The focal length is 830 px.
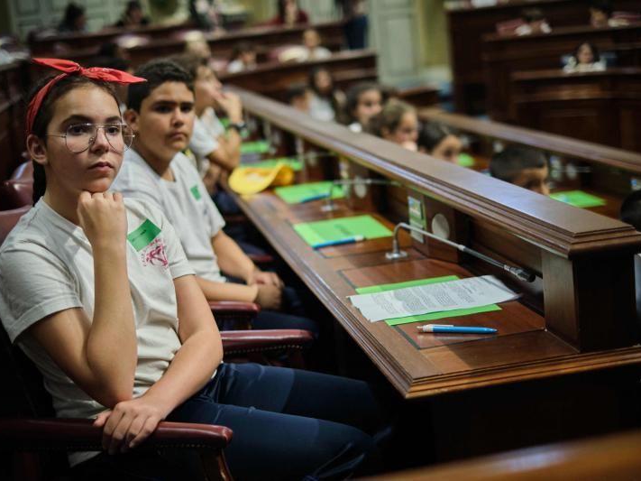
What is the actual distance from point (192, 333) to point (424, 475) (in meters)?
1.30

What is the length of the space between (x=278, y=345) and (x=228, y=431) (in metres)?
0.61

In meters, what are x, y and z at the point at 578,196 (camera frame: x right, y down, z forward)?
(1.01, -0.17, 3.27)

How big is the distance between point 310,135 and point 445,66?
29.9ft

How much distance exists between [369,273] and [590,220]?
0.78m

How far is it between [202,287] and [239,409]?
0.85 metres

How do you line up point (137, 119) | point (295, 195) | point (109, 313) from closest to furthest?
point (109, 313) < point (137, 119) < point (295, 195)

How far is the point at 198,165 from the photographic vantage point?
412 centimetres

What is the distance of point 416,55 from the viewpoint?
499 inches

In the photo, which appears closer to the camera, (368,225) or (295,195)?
(368,225)

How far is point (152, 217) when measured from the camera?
74.5 inches

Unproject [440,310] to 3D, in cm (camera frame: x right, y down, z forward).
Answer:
(28, 17, 197)

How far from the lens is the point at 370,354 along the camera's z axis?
5.83 ft

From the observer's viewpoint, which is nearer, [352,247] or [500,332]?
[500,332]

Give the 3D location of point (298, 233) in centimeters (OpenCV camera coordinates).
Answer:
(-8, -3, 301)

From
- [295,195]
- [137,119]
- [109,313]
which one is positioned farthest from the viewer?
[295,195]

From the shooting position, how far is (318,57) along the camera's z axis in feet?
29.5

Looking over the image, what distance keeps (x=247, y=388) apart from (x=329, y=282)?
0.49 meters

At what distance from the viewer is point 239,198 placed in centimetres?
387

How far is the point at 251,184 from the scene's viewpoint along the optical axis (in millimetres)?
3998

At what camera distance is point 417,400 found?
1558 mm

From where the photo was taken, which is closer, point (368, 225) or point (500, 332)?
point (500, 332)

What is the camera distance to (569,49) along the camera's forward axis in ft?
24.8
